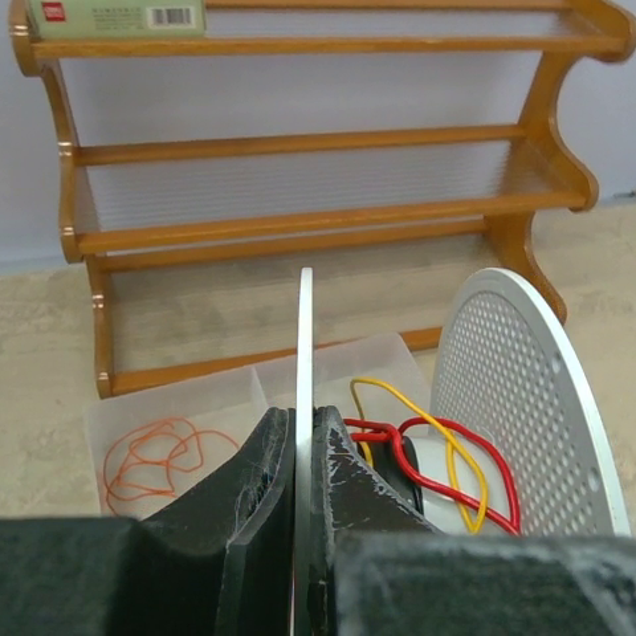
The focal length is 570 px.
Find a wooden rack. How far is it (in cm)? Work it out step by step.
Position in the image: (595, 32)
Edges: (60, 198), (596, 198)
Apparent size = 596 - 60 = 536 px
True size ≈ 48.7 cm
Depth = focal length · true size / apparent size = 570 · 48.7 / 536 = 51.8 cm
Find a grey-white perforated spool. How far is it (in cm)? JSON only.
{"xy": [509, 378], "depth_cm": 16.8}
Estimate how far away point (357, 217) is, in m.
0.505
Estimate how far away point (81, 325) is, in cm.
59.1
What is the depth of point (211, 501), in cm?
8.3
